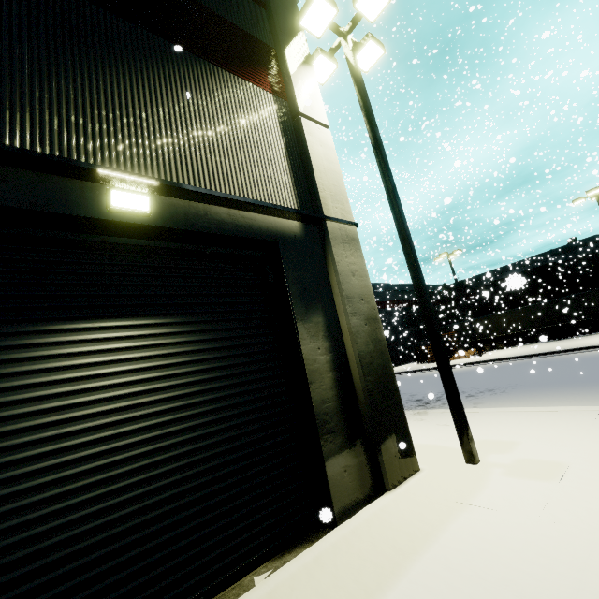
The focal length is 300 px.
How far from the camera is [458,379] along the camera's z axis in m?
17.5

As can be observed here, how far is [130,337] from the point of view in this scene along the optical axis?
146 inches

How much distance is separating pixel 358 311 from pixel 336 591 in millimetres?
3860

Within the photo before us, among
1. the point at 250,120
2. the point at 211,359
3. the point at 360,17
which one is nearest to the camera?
the point at 211,359

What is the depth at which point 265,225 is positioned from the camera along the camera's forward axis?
515 centimetres

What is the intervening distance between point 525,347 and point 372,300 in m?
27.8

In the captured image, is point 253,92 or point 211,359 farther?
point 253,92

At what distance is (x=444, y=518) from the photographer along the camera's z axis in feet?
12.4

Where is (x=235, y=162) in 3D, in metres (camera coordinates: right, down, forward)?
(-1.10, -2.36, 5.16)

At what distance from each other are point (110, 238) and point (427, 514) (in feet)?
18.2

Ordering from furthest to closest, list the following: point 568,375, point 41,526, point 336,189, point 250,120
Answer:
point 568,375
point 336,189
point 250,120
point 41,526

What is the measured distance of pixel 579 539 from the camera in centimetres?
297

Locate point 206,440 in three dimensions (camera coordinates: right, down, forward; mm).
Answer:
(-1207, 1825, 3881)

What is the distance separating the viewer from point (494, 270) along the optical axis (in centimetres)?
4666

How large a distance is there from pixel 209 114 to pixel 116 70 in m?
1.36

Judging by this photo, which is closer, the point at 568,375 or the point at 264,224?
the point at 264,224

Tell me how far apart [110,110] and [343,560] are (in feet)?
20.8

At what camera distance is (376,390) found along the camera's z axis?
5.30 meters

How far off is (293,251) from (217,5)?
547 centimetres

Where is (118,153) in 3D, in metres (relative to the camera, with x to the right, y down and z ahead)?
(-2.39, -1.92, 3.95)

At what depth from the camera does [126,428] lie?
134 inches

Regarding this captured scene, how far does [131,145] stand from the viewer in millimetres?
4098

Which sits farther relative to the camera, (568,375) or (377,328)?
(568,375)
